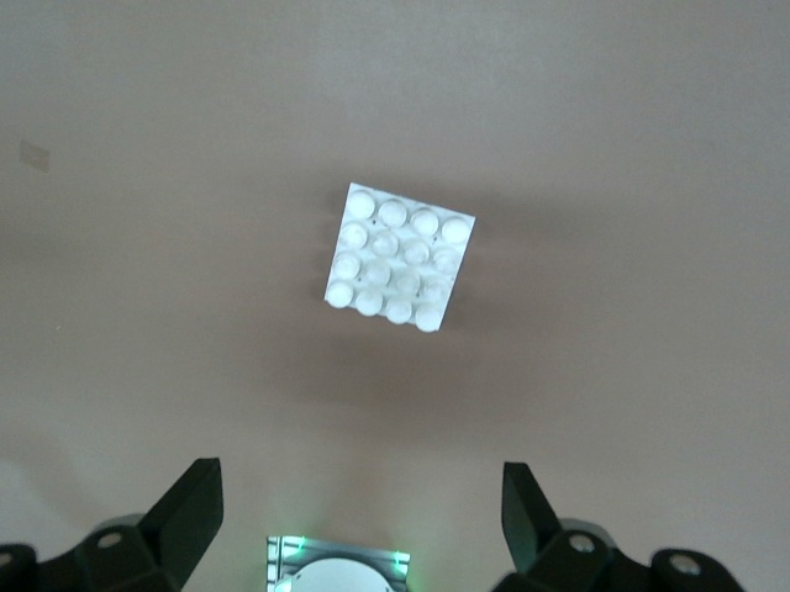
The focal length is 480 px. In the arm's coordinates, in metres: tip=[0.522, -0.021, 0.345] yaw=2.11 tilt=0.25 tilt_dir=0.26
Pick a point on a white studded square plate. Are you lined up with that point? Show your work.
White studded square plate: at (401, 246)
Spot straight below the gripper: (406, 241)
Gap right in the image: about -0.005 m
Gap up in the image: about -0.004 m
Image right, in the arm's axes = (cos(yaw), sin(yaw)) = (cos(2.11), sin(2.11)) = (-0.513, 0.858)
Image up, in the arm's axes = (-sin(yaw), cos(yaw)) = (-0.858, -0.513)
Move = gap right * image right + gap up * image up = -0.005 * (-0.513, 0.858) + (-0.004) * (-0.858, -0.513) = (0.006, -0.002) m
Goal = tip + move = (0.522, -0.021) + (0.006, -0.002) = (0.528, -0.023) m
Length of the move = sqrt(0.006^2 + (-0.002)^2) = 0.006 m
Lined up (within 0.02 m)? 0.006 < 0.02, so yes
